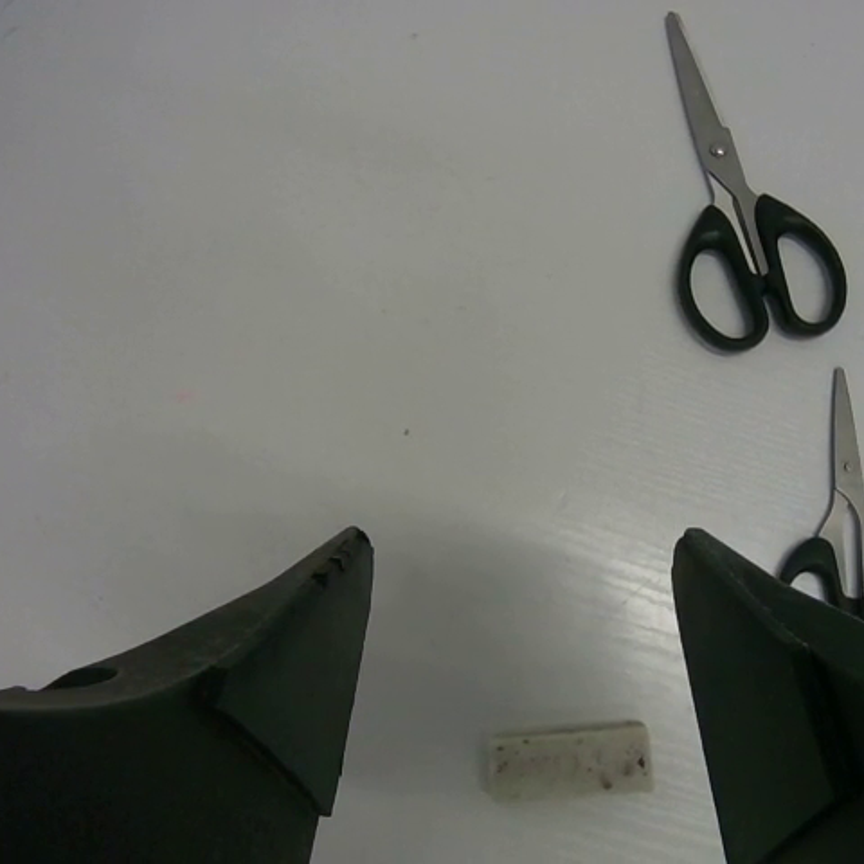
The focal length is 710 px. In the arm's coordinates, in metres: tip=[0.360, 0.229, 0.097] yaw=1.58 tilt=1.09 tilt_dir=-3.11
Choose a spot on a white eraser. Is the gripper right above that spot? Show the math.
White eraser: at (567, 760)
Going straight down, the gripper lands at: (533, 578)
Gap right in the picture ≈ 0.010 m
Gap up in the picture ≈ -0.059 m
Picture right, in the arm's axes = (cos(yaw), sin(yaw)) = (cos(1.58), sin(1.58)) = (-0.009, 1.000)
Picture up, in the arm's axes = (-sin(yaw), cos(yaw)) = (-1.000, -0.009)
Move = gap right * picture right + gap up * picture up = 0.010 * (-0.009, 1.000) + (-0.059) * (-1.000, -0.009) = (0.059, 0.011) m
Target = tip + move = (0.360, 0.229) + (0.059, 0.011) = (0.419, 0.240) m
Length of the move = sqrt(0.059^2 + 0.011^2) = 0.060 m
Lined up (within 0.02 m)? 0.060 >= 0.02, so no
